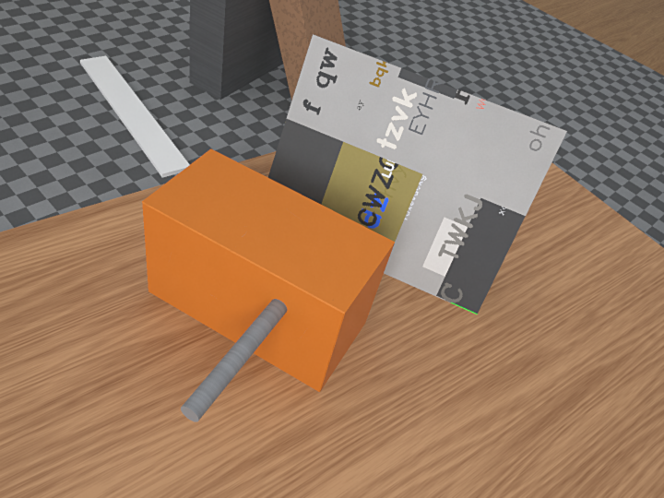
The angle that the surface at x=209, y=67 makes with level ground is 90 deg.
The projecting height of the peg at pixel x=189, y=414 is 6.3 centimetres.
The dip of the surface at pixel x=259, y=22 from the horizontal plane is 90 deg.
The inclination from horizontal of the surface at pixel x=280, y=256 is 0 deg.
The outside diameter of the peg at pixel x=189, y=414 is 0.8 centimetres.
